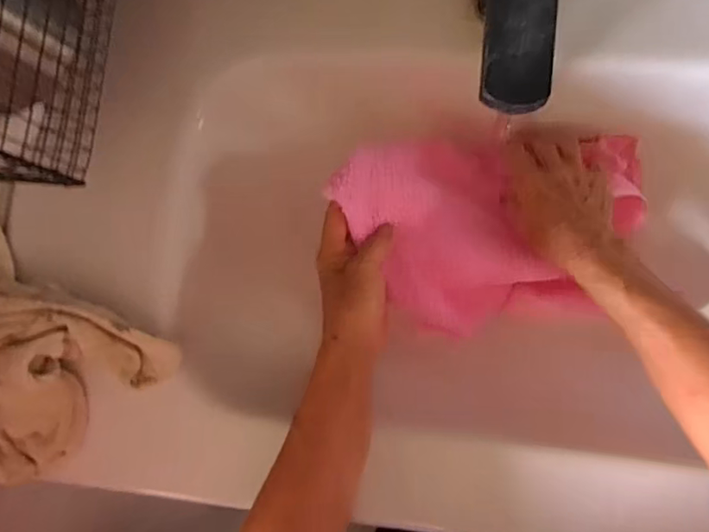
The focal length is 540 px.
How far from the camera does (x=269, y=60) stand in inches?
19.75

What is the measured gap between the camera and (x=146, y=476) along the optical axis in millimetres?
487

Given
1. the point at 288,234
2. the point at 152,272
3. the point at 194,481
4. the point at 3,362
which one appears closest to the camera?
the point at 3,362

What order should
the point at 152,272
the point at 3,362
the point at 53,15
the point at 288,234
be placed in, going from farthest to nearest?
the point at 288,234
the point at 152,272
the point at 3,362
the point at 53,15

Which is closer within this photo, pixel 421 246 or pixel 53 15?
pixel 53 15

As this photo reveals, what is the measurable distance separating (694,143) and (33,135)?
0.476m

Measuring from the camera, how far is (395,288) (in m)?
0.456

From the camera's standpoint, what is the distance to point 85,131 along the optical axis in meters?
0.337

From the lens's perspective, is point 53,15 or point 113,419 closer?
point 53,15

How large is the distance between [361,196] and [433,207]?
0.065 metres

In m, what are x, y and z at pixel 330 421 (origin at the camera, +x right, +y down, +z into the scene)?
(-0.016, 0.106, 0.374)

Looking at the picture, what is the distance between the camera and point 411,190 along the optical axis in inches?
17.49

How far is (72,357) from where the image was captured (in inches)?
16.58

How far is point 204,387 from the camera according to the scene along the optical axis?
52.8cm

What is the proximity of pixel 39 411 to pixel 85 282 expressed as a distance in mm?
102

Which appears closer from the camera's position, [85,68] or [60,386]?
[85,68]

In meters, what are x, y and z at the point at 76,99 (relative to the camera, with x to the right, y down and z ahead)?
(-0.163, -0.098, 0.328)

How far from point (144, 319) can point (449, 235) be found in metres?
0.258

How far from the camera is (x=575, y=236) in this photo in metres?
0.404

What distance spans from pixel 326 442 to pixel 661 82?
1.271ft

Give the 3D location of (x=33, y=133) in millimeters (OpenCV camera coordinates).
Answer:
(-169, -70, 297)

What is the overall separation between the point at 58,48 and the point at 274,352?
35.4cm

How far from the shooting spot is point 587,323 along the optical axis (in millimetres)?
478
